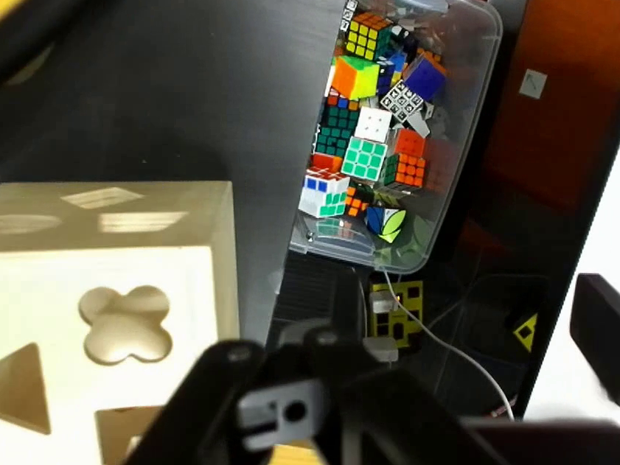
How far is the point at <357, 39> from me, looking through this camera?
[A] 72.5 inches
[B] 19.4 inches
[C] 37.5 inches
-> C
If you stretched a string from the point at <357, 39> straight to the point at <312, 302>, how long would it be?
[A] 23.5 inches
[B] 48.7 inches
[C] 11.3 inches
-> A
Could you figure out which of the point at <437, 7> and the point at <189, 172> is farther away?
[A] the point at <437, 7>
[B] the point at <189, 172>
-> A
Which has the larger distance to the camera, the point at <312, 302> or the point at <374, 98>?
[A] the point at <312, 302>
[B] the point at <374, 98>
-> A
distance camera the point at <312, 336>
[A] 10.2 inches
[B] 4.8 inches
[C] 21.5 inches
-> B
